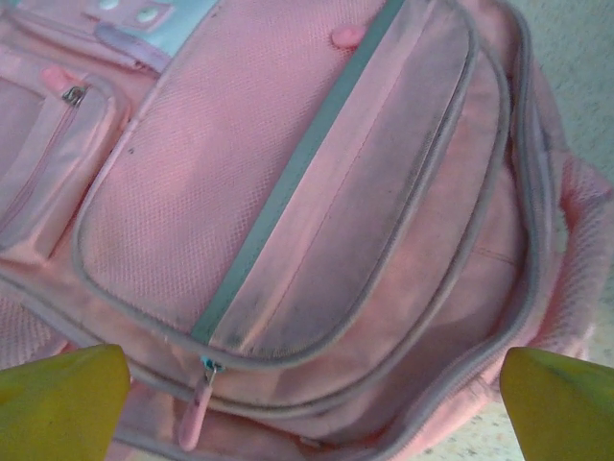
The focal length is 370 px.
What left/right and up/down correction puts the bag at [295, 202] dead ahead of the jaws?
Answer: left by 8 mm, then up by 7 mm
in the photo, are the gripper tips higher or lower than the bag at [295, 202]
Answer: lower
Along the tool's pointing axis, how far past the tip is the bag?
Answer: 89 mm
